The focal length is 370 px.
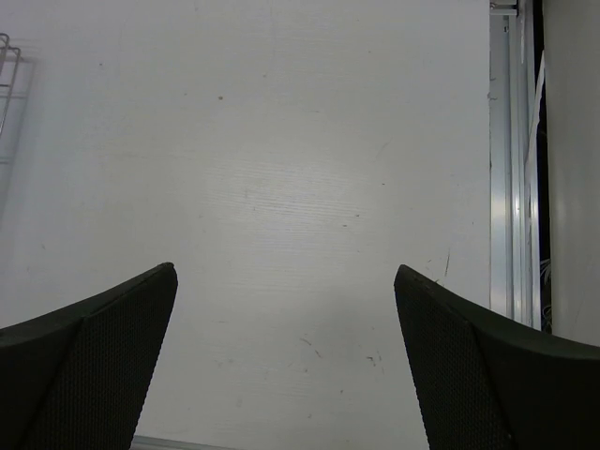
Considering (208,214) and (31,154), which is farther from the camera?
(31,154)

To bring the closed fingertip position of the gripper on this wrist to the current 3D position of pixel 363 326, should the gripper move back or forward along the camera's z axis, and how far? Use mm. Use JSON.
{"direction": "forward", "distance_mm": 328}

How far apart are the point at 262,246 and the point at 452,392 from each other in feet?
1.375

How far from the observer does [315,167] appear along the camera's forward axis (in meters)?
0.517

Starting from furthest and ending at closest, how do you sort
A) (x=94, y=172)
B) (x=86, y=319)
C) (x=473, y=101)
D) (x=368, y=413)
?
(x=94, y=172) > (x=473, y=101) > (x=368, y=413) > (x=86, y=319)

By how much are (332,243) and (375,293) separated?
8.8 centimetres

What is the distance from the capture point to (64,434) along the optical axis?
0.263 feet

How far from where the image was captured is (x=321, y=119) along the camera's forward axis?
528 mm

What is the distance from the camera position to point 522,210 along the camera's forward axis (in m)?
0.489

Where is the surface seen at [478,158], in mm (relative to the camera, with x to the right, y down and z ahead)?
(244, -98, 499)

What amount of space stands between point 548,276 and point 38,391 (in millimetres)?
563

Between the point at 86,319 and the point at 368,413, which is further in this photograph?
the point at 368,413

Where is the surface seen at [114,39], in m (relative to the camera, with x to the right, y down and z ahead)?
(-0.297, -0.306, 0.582)

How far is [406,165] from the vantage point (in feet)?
1.661

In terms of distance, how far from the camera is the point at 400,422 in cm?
45.5

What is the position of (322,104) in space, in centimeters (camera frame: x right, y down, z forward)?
(3.2, -18.3, 53.2)

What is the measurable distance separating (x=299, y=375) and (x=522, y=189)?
38.9cm

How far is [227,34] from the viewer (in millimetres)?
564

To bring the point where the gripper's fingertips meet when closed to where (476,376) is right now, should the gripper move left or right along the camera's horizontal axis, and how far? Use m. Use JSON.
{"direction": "right", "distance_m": 0.047}

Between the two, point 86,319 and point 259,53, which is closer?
point 86,319

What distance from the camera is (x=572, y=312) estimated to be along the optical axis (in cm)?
44.5

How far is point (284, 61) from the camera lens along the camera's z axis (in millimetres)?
548

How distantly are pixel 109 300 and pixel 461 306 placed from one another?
9.6cm

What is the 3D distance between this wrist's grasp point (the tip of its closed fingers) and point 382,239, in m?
0.363

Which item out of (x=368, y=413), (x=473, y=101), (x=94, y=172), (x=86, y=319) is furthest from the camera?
(x=94, y=172)

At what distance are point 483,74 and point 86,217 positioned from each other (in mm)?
610

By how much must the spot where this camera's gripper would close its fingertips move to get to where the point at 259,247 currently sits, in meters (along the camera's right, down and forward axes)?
(-0.050, 0.006, 0.357)
